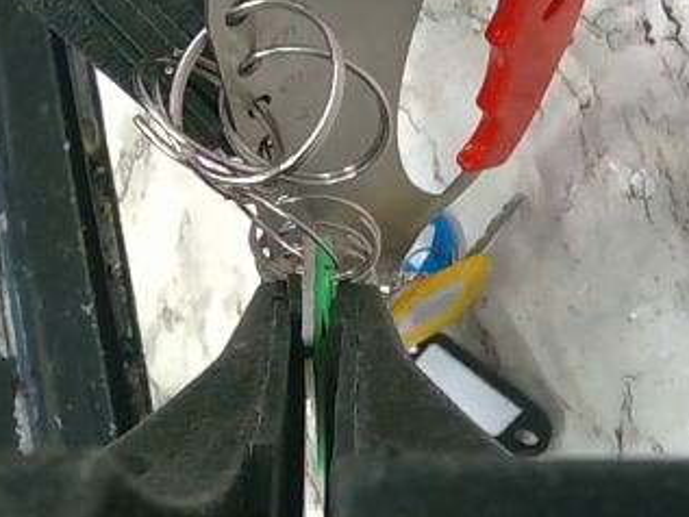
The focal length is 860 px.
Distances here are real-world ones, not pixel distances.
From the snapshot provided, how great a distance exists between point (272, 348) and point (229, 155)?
0.033 metres

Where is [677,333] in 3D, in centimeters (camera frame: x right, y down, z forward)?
(8.1, 1.8, 20.8)

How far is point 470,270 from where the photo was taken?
0.229m

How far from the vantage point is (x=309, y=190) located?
0.437 feet

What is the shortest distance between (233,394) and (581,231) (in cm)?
15.0

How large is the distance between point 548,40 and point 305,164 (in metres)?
0.069

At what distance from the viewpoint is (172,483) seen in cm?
6.8

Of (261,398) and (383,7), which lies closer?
(261,398)

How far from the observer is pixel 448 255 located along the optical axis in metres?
0.245

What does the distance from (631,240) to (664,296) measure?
0.016m

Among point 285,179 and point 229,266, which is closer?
point 285,179

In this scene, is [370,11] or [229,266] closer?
[370,11]

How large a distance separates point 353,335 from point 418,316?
0.391 ft

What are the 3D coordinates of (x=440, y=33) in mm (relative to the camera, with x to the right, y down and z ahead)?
(28, -67, 249)

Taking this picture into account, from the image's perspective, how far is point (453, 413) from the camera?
88 mm

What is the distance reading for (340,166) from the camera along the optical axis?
0.442 feet

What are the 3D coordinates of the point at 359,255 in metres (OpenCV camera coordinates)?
(0.003, -0.001, 0.141)

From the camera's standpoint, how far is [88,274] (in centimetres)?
37.7

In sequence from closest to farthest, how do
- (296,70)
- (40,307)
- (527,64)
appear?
(296,70) < (527,64) < (40,307)

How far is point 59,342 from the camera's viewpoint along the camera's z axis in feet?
1.281

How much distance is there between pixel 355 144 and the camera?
13.4 cm

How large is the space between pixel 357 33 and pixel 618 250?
0.119m

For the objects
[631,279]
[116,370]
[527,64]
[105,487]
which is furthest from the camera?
[116,370]
